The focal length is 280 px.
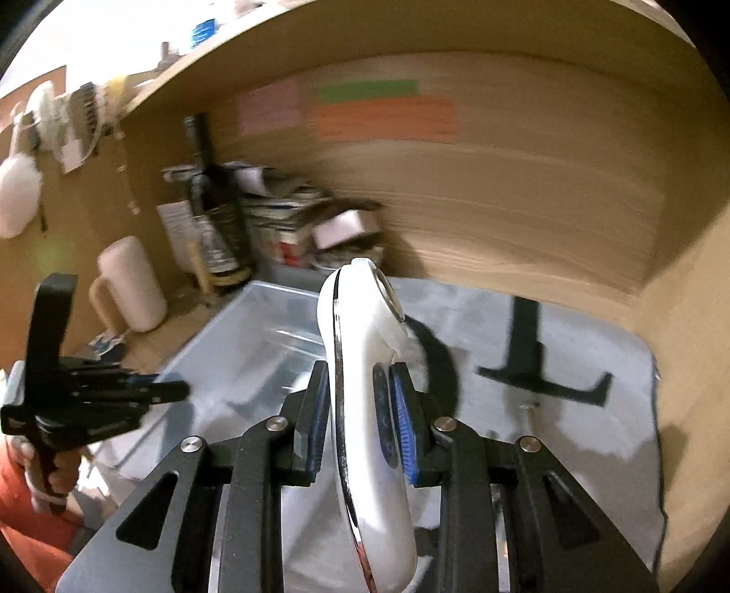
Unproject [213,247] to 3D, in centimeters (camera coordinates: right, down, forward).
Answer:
(-19.0, -7.4, 33.4)

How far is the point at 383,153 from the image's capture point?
0.36 m

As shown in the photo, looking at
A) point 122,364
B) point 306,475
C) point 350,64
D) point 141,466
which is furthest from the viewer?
point 122,364

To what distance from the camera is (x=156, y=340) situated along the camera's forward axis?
0.36m

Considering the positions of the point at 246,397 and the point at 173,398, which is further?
the point at 246,397

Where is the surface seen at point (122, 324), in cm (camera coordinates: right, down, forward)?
(-39.8, 3.5, 35.3)

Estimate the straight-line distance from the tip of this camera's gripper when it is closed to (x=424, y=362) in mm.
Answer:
172

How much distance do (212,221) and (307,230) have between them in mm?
135

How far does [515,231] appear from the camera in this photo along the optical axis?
331mm

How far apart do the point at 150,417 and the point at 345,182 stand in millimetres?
418

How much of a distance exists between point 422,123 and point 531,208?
180 mm

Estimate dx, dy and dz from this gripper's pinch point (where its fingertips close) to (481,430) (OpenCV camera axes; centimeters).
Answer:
(10.9, 7.6, 8.4)

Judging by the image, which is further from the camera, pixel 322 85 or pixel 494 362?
pixel 322 85

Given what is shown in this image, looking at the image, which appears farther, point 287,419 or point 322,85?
point 322,85

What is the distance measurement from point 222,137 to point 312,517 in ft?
2.02

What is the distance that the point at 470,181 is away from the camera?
1.067 feet

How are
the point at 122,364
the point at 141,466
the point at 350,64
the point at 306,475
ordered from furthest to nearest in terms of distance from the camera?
the point at 122,364, the point at 350,64, the point at 141,466, the point at 306,475

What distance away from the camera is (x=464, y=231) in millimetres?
369

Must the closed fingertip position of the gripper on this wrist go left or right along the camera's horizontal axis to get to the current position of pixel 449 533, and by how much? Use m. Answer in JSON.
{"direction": "right", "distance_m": 0.018}

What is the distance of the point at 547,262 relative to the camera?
328 millimetres

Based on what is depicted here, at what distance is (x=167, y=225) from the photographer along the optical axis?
409mm

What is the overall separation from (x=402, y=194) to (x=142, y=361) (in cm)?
45.9

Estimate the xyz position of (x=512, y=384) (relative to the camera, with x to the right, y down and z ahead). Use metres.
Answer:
(0.156, 0.082, 0.246)

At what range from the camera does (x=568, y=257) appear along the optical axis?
0.31 m

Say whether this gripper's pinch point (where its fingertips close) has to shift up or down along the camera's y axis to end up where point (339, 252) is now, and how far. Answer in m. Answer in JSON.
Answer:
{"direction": "up", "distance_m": 0.107}

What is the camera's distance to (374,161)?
0.37m

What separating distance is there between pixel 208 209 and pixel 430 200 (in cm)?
29.9
